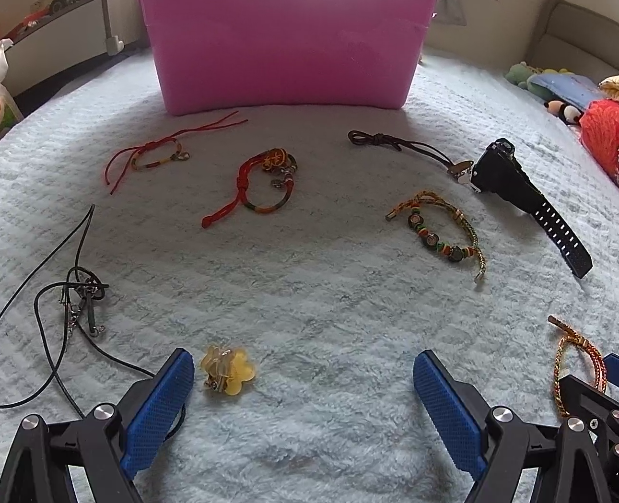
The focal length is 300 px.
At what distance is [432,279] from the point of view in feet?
0.50

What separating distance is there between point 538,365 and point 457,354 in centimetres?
5.6

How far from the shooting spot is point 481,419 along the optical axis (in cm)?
6.5

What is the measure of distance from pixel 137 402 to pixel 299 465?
0.203ft

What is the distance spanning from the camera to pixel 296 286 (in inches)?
5.63

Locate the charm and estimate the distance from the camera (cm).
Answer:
(227, 370), 10.8 cm

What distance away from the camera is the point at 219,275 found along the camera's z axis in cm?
14.5

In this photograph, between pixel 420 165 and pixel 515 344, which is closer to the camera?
pixel 515 344

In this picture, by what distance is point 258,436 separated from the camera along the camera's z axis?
3.69 inches

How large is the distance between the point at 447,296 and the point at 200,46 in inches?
12.38

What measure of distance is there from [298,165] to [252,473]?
7.89 inches

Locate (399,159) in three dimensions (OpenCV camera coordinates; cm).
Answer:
(7.7, -7.9, 23.6)

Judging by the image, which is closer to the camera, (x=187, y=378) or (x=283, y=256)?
(x=187, y=378)

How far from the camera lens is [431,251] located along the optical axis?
16.6 cm

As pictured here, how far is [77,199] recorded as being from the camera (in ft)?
0.62

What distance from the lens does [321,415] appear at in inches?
3.99

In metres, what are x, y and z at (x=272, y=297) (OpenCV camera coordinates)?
(-0.018, 0.022, 0.138)

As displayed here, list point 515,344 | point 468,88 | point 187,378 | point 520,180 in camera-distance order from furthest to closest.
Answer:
point 468,88, point 520,180, point 515,344, point 187,378
